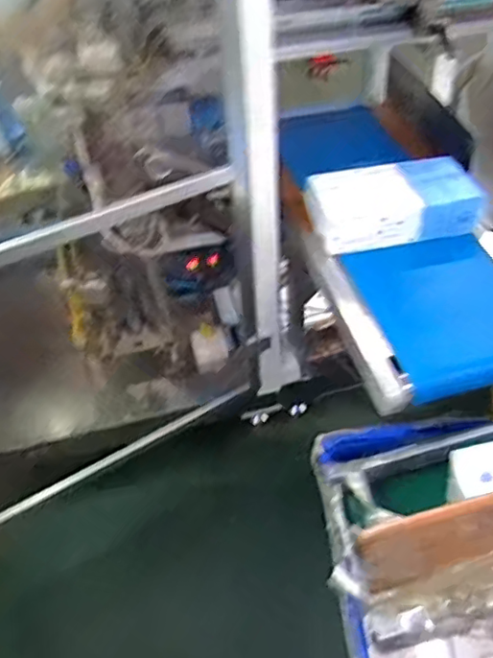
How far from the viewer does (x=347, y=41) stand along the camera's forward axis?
1.305 m

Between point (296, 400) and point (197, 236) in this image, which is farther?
point (296, 400)

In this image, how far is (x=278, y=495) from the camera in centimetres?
165.6

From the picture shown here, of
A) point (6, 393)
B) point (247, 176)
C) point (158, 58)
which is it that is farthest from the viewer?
point (6, 393)

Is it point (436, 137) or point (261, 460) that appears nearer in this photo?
point (436, 137)

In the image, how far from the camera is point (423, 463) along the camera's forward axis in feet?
3.271

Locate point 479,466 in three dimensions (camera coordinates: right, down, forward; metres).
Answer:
(0.331, 0.196, 0.852)

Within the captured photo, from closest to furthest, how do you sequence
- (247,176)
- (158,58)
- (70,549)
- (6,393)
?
(247,176) → (158,58) → (70,549) → (6,393)

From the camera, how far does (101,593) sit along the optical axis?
1545 mm

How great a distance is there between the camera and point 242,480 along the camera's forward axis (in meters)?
1.662

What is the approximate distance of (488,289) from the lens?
1.129 m

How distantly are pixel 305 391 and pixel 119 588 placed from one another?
68.5cm

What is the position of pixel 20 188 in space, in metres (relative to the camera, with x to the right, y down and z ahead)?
(-0.452, -0.283, 1.239)

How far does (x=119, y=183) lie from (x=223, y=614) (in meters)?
1.094

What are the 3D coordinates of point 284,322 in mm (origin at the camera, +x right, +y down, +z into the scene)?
(105, -18, 1667)

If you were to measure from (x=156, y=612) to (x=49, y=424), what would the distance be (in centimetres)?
90.1

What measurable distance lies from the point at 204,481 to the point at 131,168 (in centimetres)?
86.1

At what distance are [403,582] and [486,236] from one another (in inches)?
26.44

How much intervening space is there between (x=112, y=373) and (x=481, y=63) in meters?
1.264

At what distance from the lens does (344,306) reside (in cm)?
108.3

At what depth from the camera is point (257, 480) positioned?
166.4 centimetres

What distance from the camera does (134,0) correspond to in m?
1.275

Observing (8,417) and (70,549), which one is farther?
(8,417)
